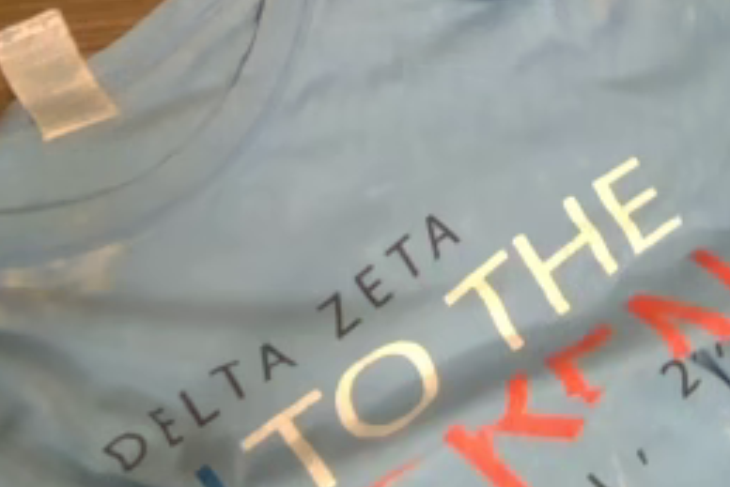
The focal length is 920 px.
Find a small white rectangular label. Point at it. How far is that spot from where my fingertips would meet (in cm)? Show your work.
Where the fingertips would meet: at (305, 447), depth ~ 9.5 cm
Small white rectangular label: at (40, 60), depth ~ 32.4 cm
Ahead = object depth - fingertip depth = 32.4 - 9.5 = 22.9 cm
Right of the fingertips ~ -9.6 cm
Down from the fingertips ~ -5.6 cm
Total distance = sqrt(ahead**2 + right**2 + down**2) = sqrt(22.9**2 + (-9.6)**2 + (-5.6)**2) = 25.5 cm
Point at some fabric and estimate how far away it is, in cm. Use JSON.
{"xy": [322, 350], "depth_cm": 31.9}
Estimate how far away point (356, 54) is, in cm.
34.2
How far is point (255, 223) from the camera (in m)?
0.323
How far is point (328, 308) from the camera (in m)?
0.322
